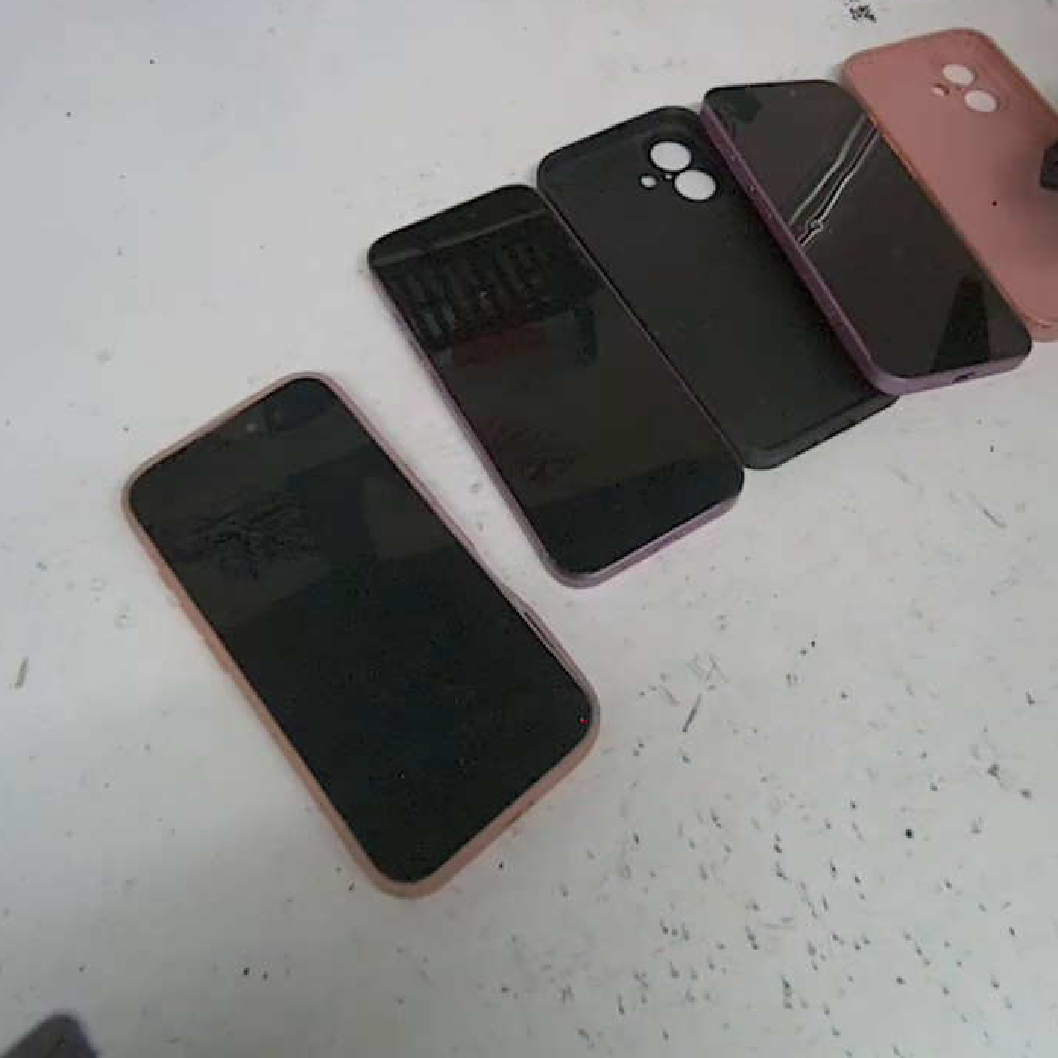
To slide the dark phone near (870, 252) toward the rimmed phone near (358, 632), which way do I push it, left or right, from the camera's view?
Left

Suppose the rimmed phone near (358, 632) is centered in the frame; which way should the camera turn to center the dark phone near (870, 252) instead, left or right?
Right

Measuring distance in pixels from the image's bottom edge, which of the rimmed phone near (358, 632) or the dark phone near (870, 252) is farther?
The dark phone

